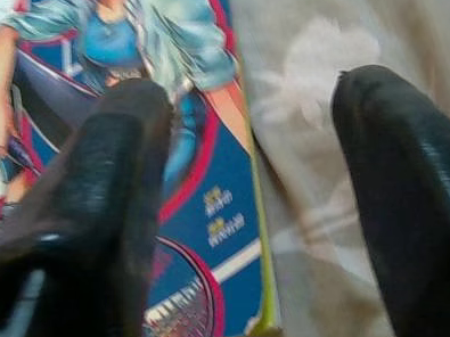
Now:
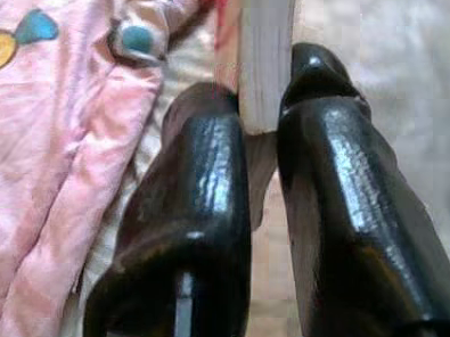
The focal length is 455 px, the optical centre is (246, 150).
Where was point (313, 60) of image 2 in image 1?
moved
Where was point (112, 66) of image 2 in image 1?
out of view
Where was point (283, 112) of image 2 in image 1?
moved
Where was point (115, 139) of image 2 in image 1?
out of view
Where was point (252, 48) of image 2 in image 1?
moved
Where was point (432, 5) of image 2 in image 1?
out of view
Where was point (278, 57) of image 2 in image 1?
moved
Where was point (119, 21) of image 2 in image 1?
out of view
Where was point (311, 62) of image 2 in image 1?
moved
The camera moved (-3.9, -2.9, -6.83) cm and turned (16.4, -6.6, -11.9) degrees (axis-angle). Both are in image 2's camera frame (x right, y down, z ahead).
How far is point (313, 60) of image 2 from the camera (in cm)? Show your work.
In image 1: it moved, so can't triangulate
Depth by eye ≈ 7.9 cm
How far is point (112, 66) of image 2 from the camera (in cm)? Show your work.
In image 1: out of view, so can't triangulate
Depth by eye ≈ 36.5 cm
